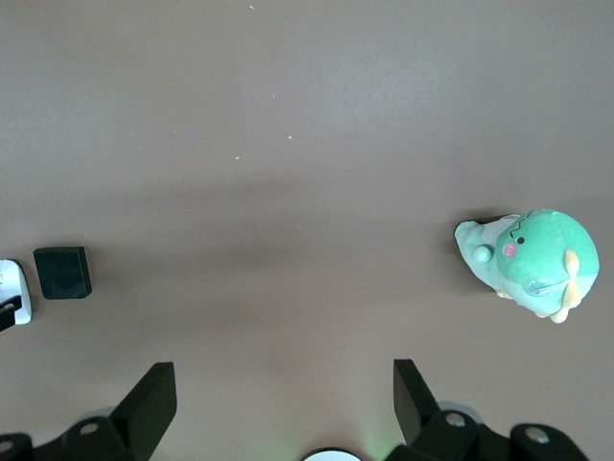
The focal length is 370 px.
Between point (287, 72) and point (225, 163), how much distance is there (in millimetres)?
158

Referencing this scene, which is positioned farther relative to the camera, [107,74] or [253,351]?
[253,351]

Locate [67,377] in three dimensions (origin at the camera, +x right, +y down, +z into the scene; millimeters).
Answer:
(-431, 260, 656)

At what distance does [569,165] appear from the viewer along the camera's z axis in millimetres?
548

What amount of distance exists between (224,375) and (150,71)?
50.0 centimetres

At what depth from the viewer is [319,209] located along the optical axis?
571 mm

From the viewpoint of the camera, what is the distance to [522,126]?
1.755ft

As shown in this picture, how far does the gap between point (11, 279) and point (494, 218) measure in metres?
0.767

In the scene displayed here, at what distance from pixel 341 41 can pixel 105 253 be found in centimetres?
48.3

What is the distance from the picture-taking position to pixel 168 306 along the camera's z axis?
617mm

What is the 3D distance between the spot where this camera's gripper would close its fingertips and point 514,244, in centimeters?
36.8

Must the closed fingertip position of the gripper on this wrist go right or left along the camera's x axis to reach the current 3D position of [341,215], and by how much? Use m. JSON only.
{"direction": "right", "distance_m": 0.060}

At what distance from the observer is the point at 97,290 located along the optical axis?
0.611m

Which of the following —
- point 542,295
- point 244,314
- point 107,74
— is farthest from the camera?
point 244,314

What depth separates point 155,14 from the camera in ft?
1.648

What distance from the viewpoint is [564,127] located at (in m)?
0.534

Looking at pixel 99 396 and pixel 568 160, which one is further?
pixel 99 396

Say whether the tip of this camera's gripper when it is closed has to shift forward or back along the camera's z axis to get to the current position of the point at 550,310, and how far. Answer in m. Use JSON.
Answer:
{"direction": "forward", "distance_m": 0.266}

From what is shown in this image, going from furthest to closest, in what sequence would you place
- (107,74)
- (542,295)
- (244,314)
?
(244,314)
(107,74)
(542,295)

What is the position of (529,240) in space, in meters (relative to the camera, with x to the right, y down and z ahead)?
(0.250, 0.010, 0.418)

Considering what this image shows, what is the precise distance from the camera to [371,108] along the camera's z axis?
1.742 feet

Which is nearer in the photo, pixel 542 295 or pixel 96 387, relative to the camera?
pixel 542 295

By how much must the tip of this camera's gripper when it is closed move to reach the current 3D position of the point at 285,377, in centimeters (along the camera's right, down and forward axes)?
(-3.1, 19.6, 48.6)

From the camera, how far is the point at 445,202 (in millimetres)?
565

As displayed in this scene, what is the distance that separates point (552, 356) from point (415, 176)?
1.322 feet

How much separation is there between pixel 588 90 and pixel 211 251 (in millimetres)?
601

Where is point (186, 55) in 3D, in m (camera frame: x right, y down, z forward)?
(-0.171, -0.247, 0.515)
